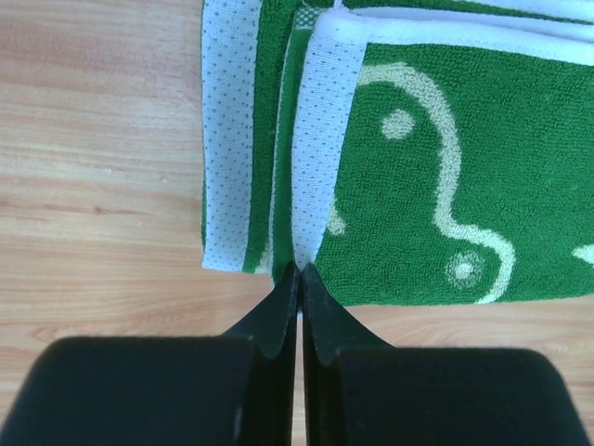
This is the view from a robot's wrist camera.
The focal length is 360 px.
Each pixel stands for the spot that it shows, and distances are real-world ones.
1. How much distance lies between the spot at pixel (533,275) and the spot at pixel (128,72), point to point? Answer in a sentence.
Measured in 3D, the distance from the spot at pixel (533,275) to the spot at pixel (128,72) is 194 mm.
2. Need depth of the spot at pixel (290,177) from the camera. Answer in a sentence.
The camera sees the spot at pixel (290,177) at a depth of 130 mm.
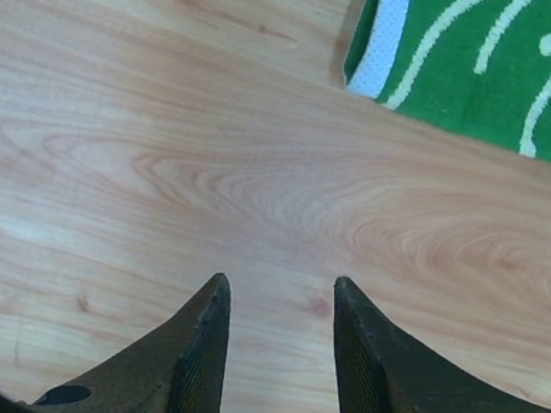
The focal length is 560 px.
3. How much distance lies between the spot at pixel (331,127) and the spot at pixel (34,412), point to point? Answer in a sentence.
Measured in 3D, the distance from the spot at pixel (331,127) to the spot at pixel (34,412) is 271 mm.
4. Need depth of the spot at pixel (97,397) from the camera. Answer in a sentence.
The camera sees the spot at pixel (97,397) at a depth of 70 mm.
